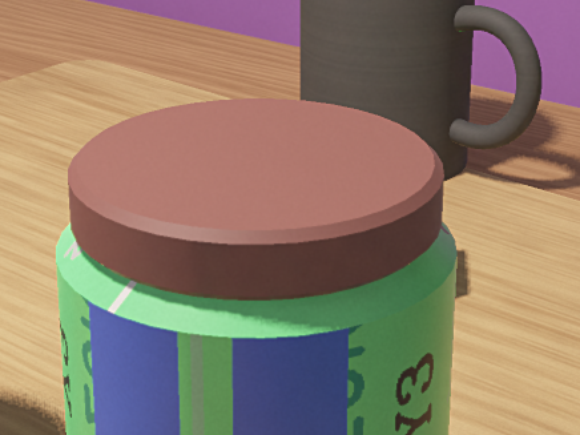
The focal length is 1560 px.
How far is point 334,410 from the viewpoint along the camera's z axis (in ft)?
1.015

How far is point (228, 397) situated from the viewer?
305mm

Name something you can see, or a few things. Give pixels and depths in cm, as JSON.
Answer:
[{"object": "jar", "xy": [257, 311], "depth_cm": 30.1}, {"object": "mug", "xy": [409, 44], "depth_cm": 61.2}]

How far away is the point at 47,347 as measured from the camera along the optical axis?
20.16 inches

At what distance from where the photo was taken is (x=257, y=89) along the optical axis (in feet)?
2.483

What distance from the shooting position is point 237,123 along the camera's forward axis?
1.149 ft

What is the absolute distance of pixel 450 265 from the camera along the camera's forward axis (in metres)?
0.328

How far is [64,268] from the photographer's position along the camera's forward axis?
0.325 metres
